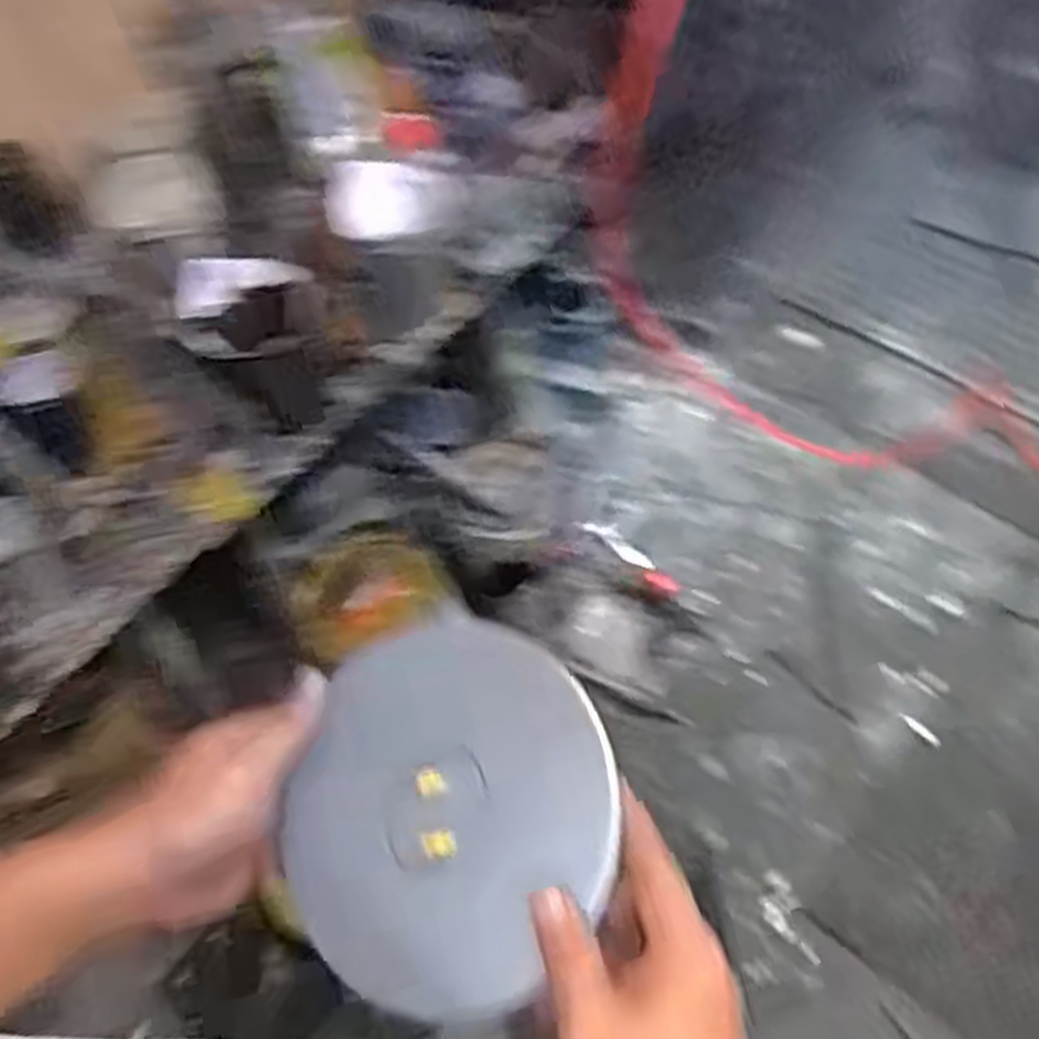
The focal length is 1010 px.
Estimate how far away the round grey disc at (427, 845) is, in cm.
46.8
